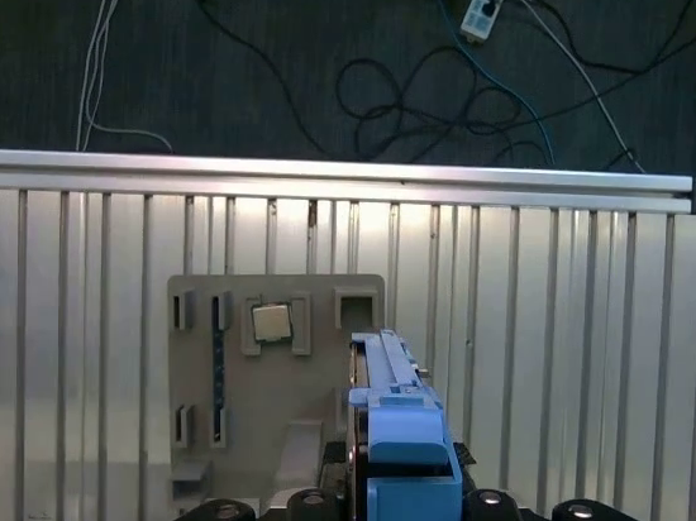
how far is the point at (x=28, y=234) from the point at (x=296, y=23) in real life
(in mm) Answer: Somewhere around 1049 millimeters.
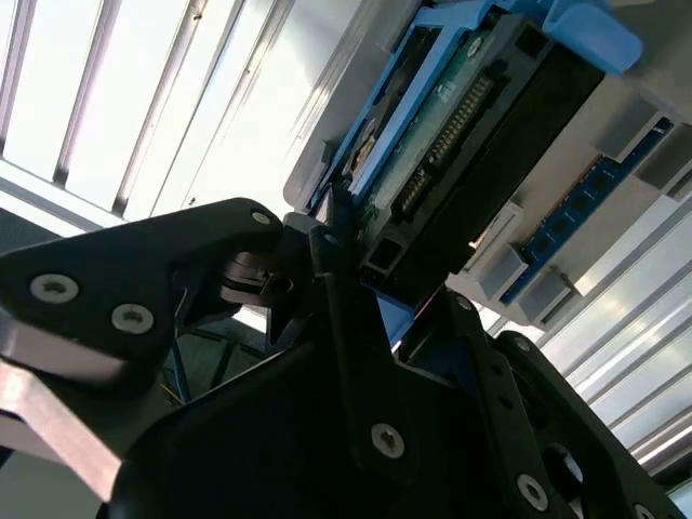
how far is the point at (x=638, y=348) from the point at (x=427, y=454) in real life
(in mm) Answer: Somewhere around 340 millimeters.
